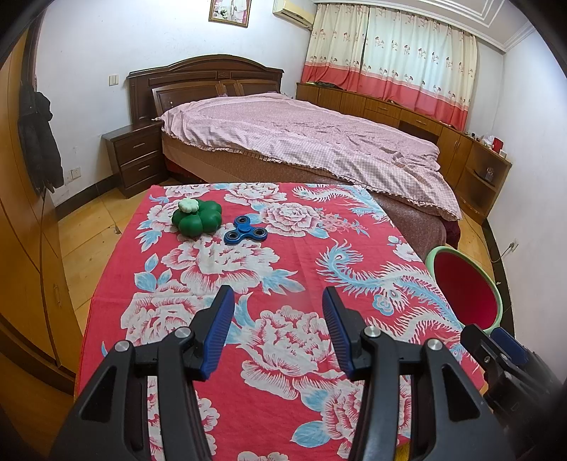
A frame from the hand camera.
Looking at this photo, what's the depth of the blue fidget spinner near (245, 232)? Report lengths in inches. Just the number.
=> 14.3
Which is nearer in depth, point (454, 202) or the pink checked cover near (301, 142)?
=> point (454, 202)
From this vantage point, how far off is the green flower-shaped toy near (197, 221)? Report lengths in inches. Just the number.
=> 13.7
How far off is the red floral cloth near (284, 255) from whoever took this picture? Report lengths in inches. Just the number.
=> 13.5
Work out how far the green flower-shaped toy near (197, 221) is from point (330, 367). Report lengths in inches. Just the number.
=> 11.7
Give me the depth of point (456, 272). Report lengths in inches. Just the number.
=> 16.8
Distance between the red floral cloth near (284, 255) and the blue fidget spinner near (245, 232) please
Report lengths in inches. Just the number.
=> 3.0
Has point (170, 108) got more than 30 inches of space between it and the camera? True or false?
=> true
